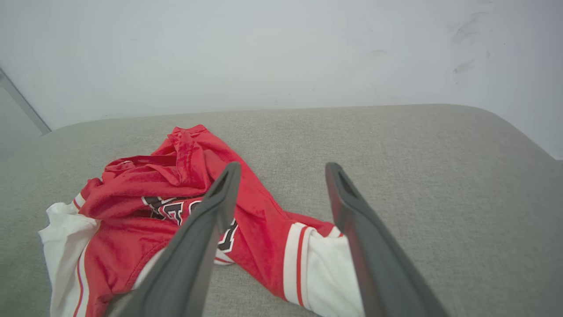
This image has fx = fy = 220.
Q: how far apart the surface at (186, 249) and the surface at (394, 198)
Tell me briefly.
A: 0.243 meters or so.
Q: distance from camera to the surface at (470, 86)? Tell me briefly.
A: 0.534 meters from the camera.
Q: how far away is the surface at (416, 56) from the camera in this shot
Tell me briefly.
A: Depth: 0.511 meters.
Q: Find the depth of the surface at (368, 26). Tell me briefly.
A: 0.488 meters from the camera.
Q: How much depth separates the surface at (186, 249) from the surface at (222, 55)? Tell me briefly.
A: Roughly 0.502 meters farther from the camera.
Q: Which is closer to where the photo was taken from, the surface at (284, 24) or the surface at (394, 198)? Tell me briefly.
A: Looks like the surface at (394, 198).
